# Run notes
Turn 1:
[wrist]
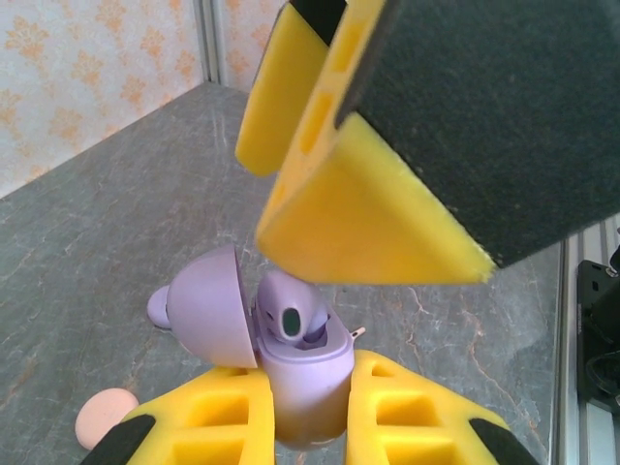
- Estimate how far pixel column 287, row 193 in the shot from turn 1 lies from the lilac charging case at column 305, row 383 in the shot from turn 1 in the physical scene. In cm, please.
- Measured point to point, the lilac charging case at column 305, row 383 in the shot from turn 1 and pixel column 287, row 193 in the shot from turn 1 are 3.7 centimetres apart.
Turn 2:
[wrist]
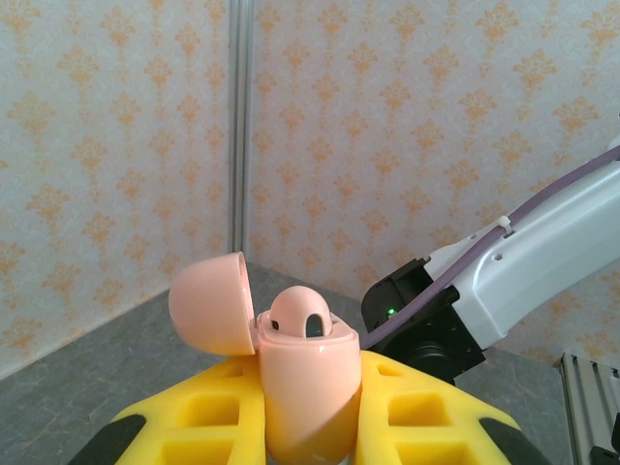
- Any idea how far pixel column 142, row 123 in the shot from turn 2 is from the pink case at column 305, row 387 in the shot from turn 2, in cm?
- In the real scene, pixel column 142, row 123 in the shot from turn 2 and the pink case at column 305, row 387 in the shot from turn 2 are separated by 68.6 centimetres, point to point.
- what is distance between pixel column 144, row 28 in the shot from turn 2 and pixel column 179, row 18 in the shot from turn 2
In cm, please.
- A string stretched from pixel column 144, row 28 in the shot from turn 2 to pixel column 179, row 18 in the shot from turn 2 would measure 8.0 centimetres.
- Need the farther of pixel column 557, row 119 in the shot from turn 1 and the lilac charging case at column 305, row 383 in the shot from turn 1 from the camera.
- Between pixel column 557, row 119 in the shot from turn 1 and the lilac charging case at column 305, row 383 in the shot from turn 1, the greater distance from the camera belongs to the lilac charging case at column 305, row 383 in the shot from turn 1.
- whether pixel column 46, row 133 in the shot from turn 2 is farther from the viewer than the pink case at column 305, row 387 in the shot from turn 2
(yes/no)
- Yes.
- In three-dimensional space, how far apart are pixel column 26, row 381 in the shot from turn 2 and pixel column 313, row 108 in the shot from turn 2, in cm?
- Going straight from pixel column 26, row 381 in the shot from turn 2 to pixel column 313, row 108 in the shot from turn 2 covers 66.0 centimetres.
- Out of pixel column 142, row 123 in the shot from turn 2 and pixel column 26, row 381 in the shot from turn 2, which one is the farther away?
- Comparing pixel column 26, row 381 in the shot from turn 2 and pixel column 142, row 123 in the shot from turn 2, the more distant object is pixel column 142, row 123 in the shot from turn 2.
